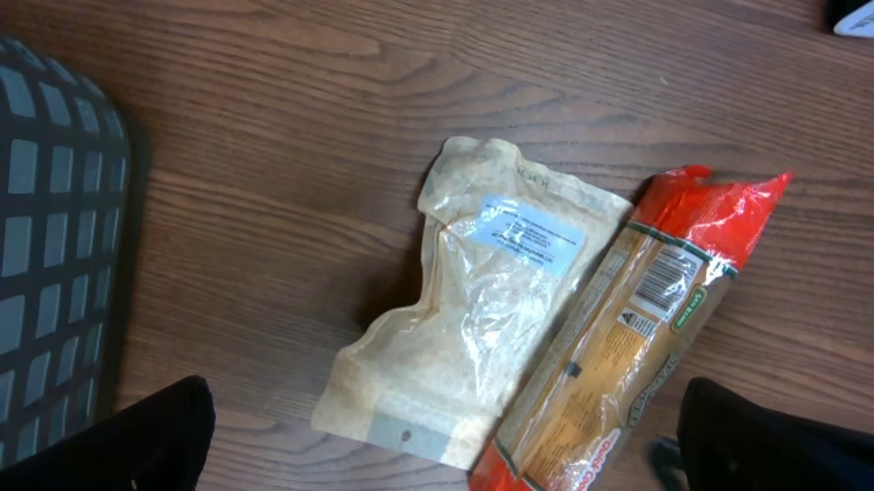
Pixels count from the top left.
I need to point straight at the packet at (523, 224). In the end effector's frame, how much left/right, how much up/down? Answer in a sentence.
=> In the end effector's frame, pointing the fingers straight at the packet at (523, 224) calls for a shift of 2.1 inches right and 1.6 inches down.
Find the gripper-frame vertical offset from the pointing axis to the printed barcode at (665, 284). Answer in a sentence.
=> The up/down move of the end effector in its own frame that lines it up with the printed barcode at (665, 284) is 2.6 inches down.
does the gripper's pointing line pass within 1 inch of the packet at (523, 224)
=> Nope.
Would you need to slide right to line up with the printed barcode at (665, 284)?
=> Yep.
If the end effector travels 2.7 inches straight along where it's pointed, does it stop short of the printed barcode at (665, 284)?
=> Yep.
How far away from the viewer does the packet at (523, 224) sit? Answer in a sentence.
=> From the lens, the packet at (523, 224) is about 11.3 inches away.
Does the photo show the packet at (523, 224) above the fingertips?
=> Yep.
